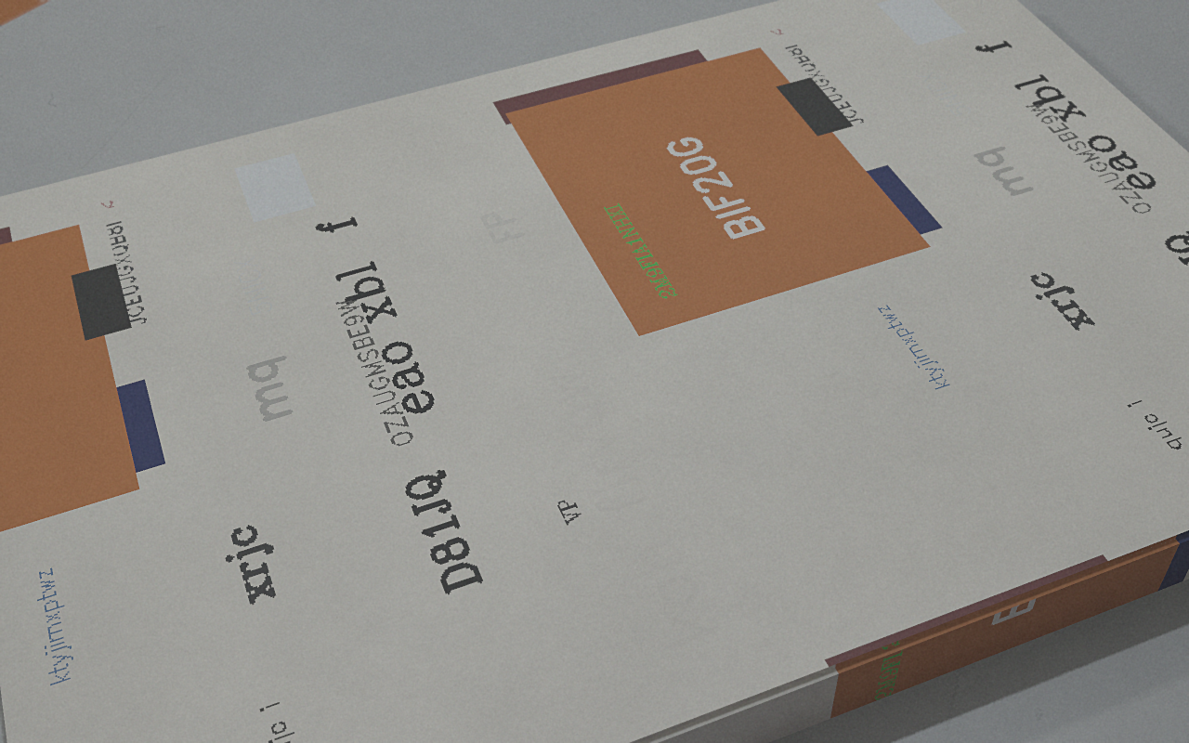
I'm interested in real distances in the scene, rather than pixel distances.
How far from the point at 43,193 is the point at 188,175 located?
28 mm

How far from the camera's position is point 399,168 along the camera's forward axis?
0.905ft

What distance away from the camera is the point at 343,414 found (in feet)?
0.761

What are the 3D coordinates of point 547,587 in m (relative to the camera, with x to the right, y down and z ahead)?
(-0.007, 0.032, 0.208)

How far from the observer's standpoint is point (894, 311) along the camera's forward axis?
0.804 ft

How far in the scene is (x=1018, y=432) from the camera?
0.740 feet

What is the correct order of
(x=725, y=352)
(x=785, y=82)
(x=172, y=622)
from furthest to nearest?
(x=785, y=82) → (x=725, y=352) → (x=172, y=622)

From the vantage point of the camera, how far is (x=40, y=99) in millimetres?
317

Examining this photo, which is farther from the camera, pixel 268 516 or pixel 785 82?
pixel 785 82

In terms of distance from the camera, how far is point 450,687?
0.197m

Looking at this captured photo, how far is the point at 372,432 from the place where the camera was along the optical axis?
22.9 cm

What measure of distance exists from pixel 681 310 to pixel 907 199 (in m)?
0.052

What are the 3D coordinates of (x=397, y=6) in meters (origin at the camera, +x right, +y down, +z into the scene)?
(-0.047, -0.087, 0.340)

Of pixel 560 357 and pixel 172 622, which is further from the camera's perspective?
pixel 560 357

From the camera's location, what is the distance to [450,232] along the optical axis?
26.2cm

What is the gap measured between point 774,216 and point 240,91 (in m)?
0.130

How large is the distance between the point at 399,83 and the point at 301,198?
0.059m

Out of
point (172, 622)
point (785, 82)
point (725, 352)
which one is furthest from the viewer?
point (785, 82)

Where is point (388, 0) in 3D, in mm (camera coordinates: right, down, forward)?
(-50, -90, 342)

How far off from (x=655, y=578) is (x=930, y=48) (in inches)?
5.80

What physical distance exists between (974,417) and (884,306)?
2.8cm

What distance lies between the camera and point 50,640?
0.204 meters

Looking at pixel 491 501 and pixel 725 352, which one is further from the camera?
pixel 725 352
